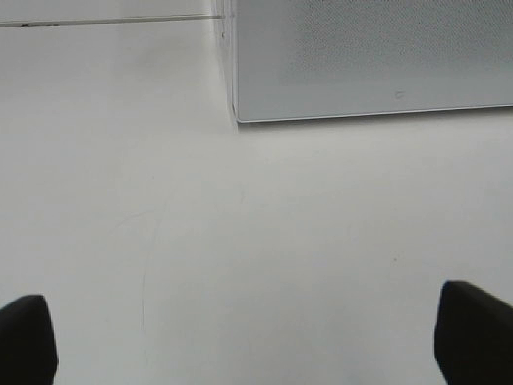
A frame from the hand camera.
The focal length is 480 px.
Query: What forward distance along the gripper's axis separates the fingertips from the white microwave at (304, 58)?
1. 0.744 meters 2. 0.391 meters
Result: 2. 0.391 meters
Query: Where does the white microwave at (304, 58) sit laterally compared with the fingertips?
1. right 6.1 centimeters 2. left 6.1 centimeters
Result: 1. right 6.1 centimeters
